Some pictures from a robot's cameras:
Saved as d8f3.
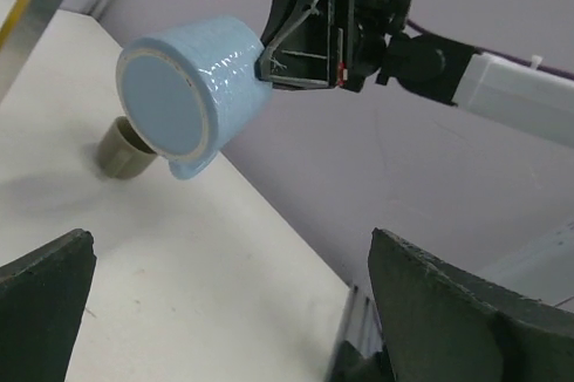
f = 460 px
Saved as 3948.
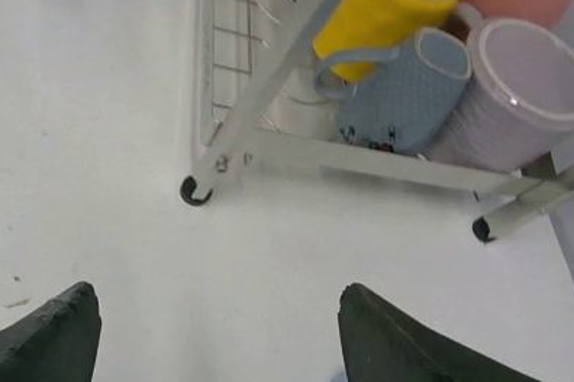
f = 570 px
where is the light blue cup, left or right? right
